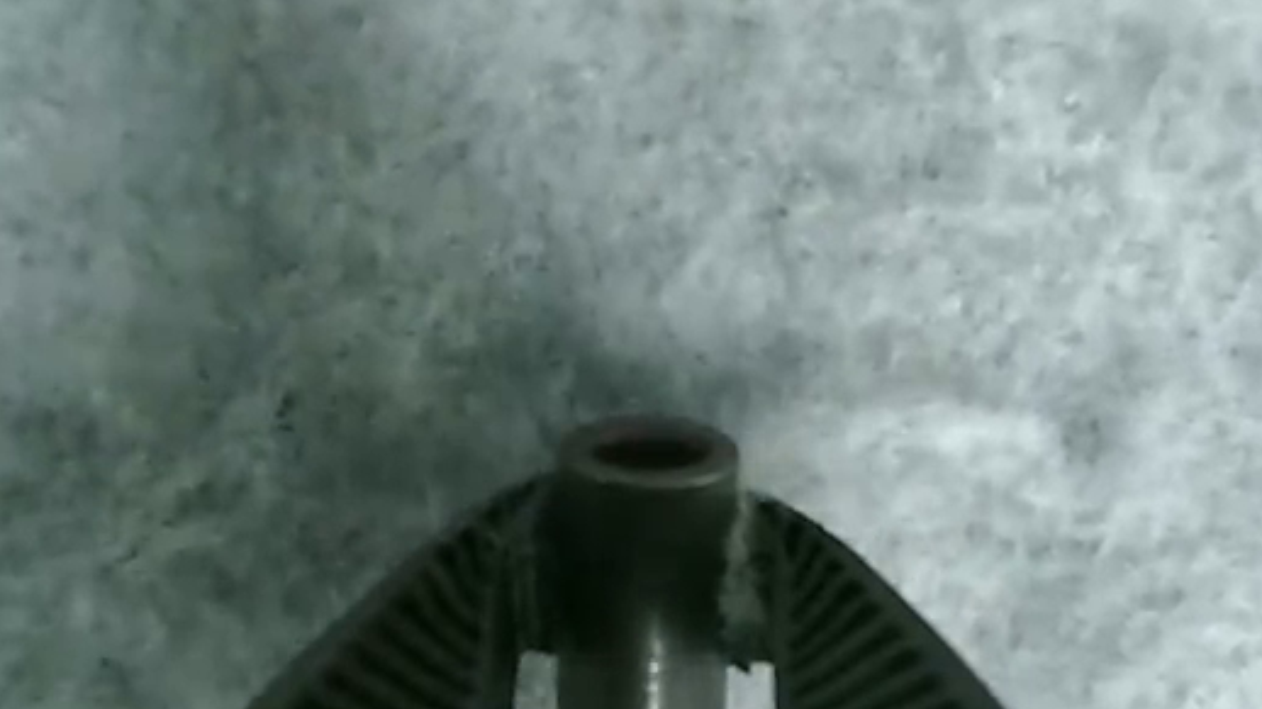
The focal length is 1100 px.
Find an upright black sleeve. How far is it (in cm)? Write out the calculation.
Position in the image: (641, 627)
Opposite edges: (522, 619), (759, 590)
Size in the image = √((759 − 522)² + (619 − 590)²) = 239 px
Real size ≈ 2.3 cm
Distance from the camera = focal length × real size / size in the image = 1100 × 2.3 / 239 = 10.6 cm
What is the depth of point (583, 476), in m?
0.10
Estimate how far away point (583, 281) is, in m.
0.13
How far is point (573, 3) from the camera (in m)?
0.13
